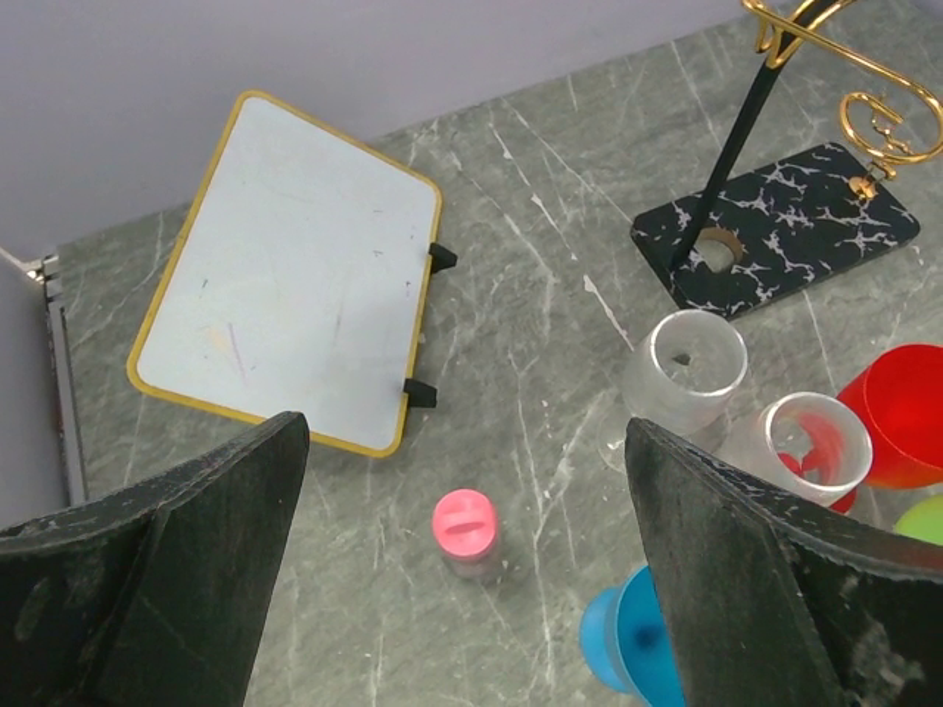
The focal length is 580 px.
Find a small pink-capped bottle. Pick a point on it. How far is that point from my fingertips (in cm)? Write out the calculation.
Where the fingertips would meet: pixel (474, 430), depth ≈ 14.9 cm
Small pink-capped bottle: pixel (466, 523), depth ≈ 35.2 cm
Ahead = object depth - fingertip depth = 35.2 - 14.9 = 20.3 cm
Right of the fingertips ≈ -0.4 cm
Down from the fingertips ≈ 8.3 cm
Straight-line distance = sqrt(ahead^2 + right^2 + down^2) = sqrt(20.3^2 + (-0.4)^2 + 8.3^2) = 21.9 cm
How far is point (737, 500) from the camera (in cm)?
9.1
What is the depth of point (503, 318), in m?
0.565
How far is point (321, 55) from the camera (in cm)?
56.7
